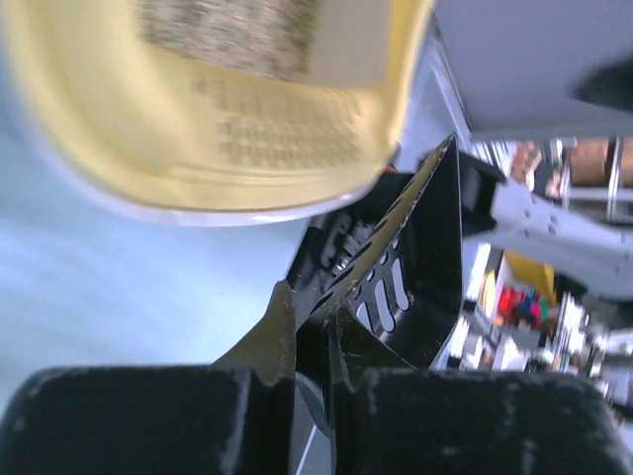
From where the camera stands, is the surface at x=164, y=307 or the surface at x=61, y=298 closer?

the surface at x=61, y=298

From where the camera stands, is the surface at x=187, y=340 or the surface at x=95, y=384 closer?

the surface at x=95, y=384

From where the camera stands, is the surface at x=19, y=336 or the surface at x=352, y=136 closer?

the surface at x=19, y=336

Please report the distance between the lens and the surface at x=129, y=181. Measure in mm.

approximately 168 millimeters

